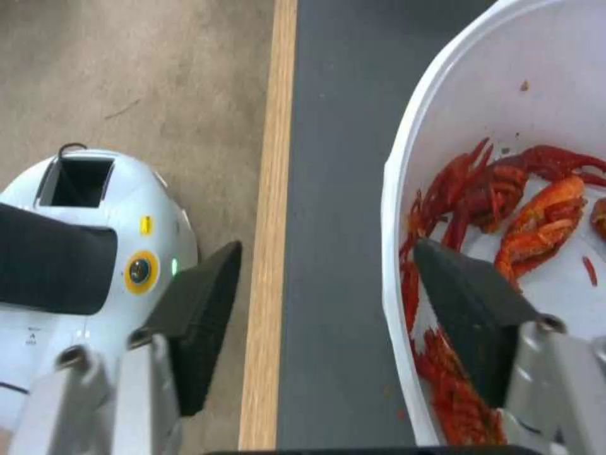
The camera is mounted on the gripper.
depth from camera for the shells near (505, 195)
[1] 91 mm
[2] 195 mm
2
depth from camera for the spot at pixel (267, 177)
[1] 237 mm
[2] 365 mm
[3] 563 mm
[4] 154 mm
1
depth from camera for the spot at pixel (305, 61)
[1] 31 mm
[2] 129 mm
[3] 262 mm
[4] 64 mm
3
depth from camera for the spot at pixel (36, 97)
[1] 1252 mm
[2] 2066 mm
1
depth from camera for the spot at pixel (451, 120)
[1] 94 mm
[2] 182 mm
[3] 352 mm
2
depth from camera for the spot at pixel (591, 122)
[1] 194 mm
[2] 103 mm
1
